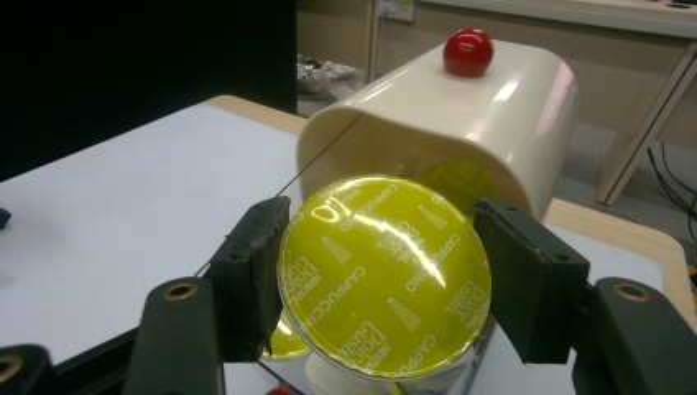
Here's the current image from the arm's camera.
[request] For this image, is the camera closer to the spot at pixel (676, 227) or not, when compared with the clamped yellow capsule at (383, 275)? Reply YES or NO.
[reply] NO.
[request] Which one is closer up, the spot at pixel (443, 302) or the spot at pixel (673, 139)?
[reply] That's the spot at pixel (443, 302).
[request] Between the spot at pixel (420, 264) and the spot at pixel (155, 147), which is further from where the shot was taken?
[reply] The spot at pixel (155, 147), by depth.
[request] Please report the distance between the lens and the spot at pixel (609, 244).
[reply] The camera is 16.3 inches from the spot at pixel (609, 244).
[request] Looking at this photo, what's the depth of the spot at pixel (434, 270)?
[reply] Around 3.5 inches.
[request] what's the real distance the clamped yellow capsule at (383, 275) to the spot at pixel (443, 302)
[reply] ~0.6 inches
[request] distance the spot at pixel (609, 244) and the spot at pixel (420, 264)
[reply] Looks like 17.1 inches.
